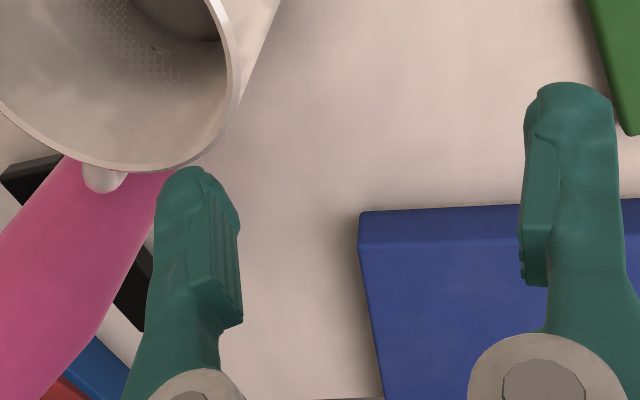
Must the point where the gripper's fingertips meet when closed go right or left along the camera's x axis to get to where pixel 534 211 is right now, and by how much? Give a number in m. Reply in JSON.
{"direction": "right", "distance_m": 0.025}

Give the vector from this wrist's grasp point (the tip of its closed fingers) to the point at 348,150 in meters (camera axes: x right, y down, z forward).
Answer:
(0.003, -0.015, 0.123)

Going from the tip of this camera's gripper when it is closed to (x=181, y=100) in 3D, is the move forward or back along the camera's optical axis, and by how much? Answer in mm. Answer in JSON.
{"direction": "forward", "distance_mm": 53}

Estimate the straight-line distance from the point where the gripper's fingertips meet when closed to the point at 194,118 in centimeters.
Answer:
6.8

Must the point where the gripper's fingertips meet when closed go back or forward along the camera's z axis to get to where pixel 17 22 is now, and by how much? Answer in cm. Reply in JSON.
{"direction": "forward", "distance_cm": 2.6}

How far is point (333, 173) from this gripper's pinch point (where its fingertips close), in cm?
13.4

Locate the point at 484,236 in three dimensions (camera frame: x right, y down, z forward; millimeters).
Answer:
(80, 18, 240)

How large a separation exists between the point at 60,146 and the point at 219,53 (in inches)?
2.99

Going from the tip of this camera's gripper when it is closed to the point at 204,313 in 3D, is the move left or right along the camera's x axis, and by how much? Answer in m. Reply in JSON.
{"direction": "left", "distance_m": 0.034}

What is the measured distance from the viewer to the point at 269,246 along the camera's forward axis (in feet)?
0.984

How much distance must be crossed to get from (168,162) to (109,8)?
0.083 m

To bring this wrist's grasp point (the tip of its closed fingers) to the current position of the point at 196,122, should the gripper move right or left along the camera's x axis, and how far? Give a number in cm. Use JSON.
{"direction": "left", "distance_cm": 5.1}

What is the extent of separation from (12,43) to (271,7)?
78 mm

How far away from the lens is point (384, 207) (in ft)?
0.879

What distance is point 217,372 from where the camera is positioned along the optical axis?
0.078 m

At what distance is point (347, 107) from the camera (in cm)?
22.9

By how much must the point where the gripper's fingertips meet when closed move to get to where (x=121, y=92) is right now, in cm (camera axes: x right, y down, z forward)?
(-8.1, -2.9, 5.1)

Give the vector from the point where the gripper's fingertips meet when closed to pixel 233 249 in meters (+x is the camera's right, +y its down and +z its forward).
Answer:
(-0.032, 0.021, -0.003)

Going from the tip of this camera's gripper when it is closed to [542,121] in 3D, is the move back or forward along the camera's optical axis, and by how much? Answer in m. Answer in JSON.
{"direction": "back", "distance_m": 0.026}

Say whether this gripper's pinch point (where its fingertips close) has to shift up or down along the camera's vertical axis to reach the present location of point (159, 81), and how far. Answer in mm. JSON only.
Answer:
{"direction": "up", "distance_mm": 35}
